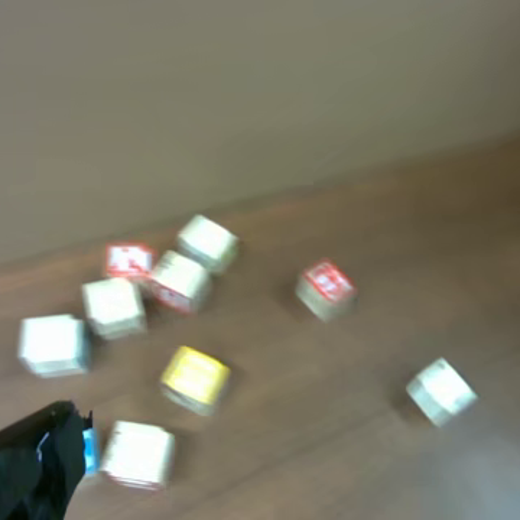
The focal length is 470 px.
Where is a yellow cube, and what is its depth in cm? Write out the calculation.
Position in the image: (195, 374)
Opposite edges: (182, 404), (206, 356)
Apparent span = √((206 - 182)² + (404 - 356)²) = 54 px
True span ≈ 3.6 cm
Distance from the camera = focal length · true span / apparent span = 470 · 3.6 / 54 = 31.3 cm
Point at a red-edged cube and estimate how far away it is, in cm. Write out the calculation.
Position in the image: (324, 286)
Opposite edges: (308, 307), (342, 273)
Apparent span = √((342 - 308)² + (307 - 273)²) = 48 px
True span ≈ 4.0 cm
Distance from the camera = focal length · true span / apparent span = 470 · 4.0 / 48 = 39.2 cm
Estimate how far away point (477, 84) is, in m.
0.487
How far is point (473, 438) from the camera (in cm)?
36.4
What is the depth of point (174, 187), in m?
0.397
